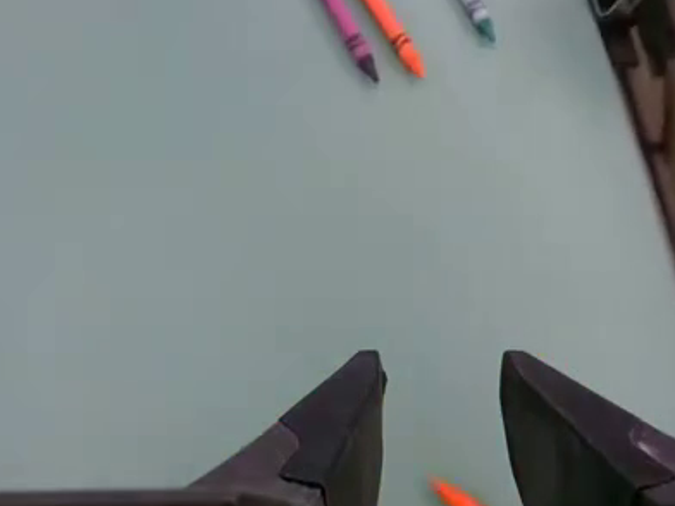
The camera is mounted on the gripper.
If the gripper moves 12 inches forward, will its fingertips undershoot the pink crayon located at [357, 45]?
No.
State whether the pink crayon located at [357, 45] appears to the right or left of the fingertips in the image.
left
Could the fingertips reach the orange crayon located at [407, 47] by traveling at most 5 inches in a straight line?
No.
